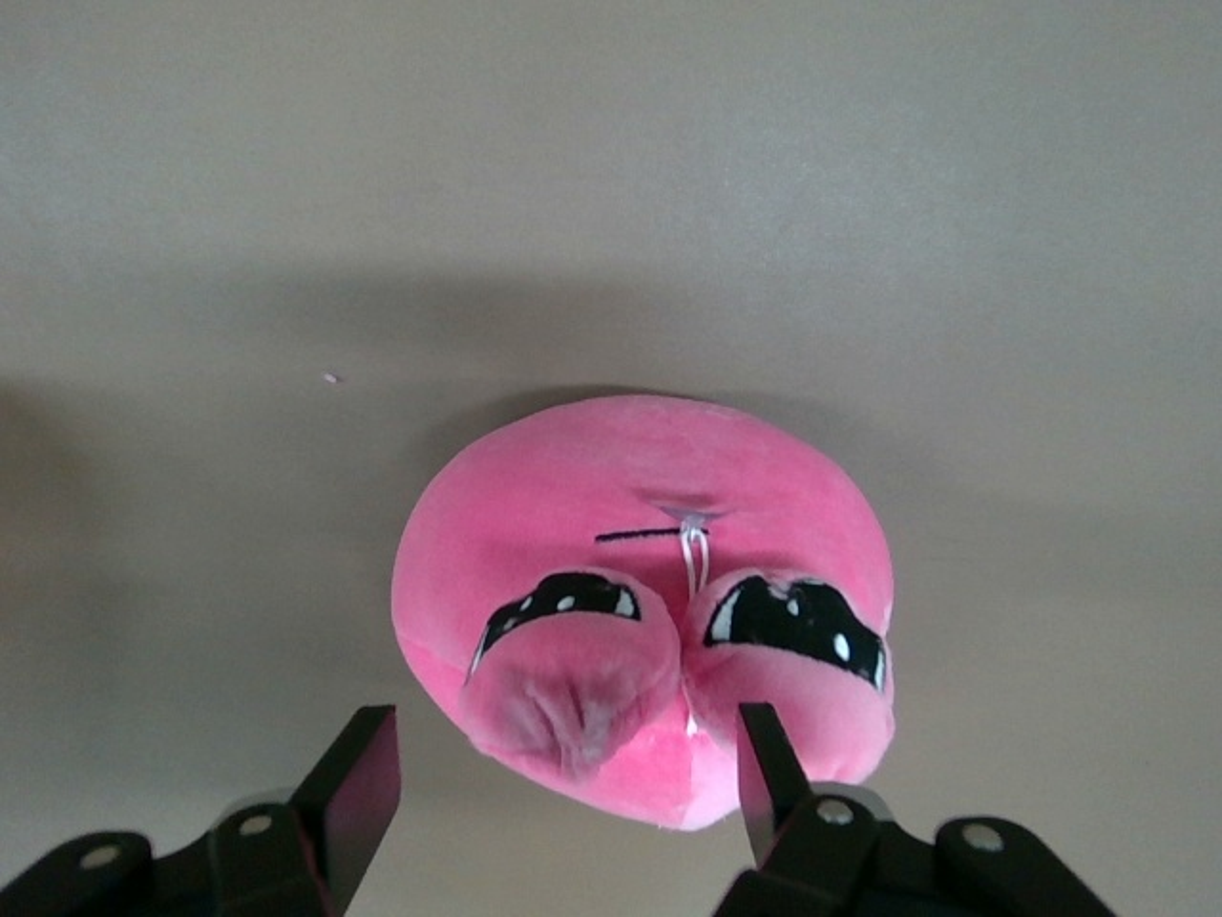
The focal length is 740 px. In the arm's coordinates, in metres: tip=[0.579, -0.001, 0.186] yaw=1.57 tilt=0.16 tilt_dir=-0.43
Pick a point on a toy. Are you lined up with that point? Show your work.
Toy: at (625, 568)
Going straight down, the gripper lands at: (568, 722)
Error right in the picture ~ 0.011 m
Error up in the picture ~ 0.014 m
Picture right, in the arm's axes = (cos(yaw), sin(yaw)) = (cos(1.57), sin(1.57)) = (0.001, 1.000)
Picture up, in the arm's axes = (-sin(yaw), cos(yaw)) = (-1.000, 0.001)
Move = error right * picture right + error up * picture up = 0.011 * (0.001, 1.000) + 0.014 * (-1.000, 0.001) = (-0.014, 0.011) m
Goal = tip + move = (0.579, -0.001) + (-0.014, 0.011) = (0.565, 0.010) m
Distance to move = sqrt((-0.014)**2 + 0.011**2) = 0.018 m
Lined up (within 0.02 m)? 0.018 < 0.02, so yes
